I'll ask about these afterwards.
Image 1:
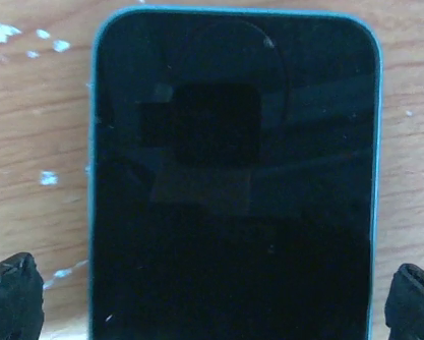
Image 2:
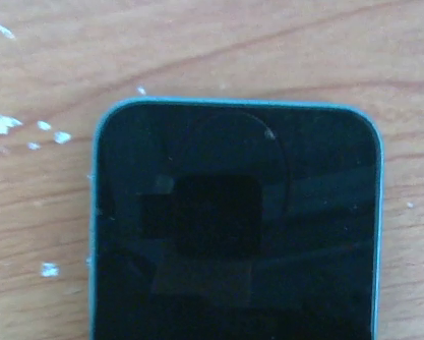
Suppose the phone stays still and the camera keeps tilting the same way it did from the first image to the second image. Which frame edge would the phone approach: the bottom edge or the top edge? the bottom edge
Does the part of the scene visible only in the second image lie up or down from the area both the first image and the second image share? up
